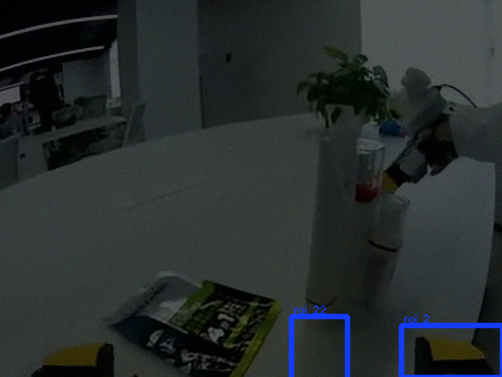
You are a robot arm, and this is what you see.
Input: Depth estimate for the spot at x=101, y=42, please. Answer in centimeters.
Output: 433.0 cm.
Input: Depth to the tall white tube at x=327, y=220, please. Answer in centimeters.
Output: 19.9 cm.
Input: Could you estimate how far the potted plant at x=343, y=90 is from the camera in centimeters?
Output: 93.8 cm.
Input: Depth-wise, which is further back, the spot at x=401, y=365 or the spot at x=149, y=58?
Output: The spot at x=149, y=58.
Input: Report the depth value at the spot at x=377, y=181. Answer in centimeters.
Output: 23.8 cm.
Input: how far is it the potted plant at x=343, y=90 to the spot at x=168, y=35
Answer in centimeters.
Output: 237.9 cm.
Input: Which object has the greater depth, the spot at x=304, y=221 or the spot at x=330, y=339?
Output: The spot at x=304, y=221.
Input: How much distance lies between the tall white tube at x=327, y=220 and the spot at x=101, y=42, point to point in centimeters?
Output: 580.5 cm.
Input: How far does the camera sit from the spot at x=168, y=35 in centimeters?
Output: 256.9 cm.
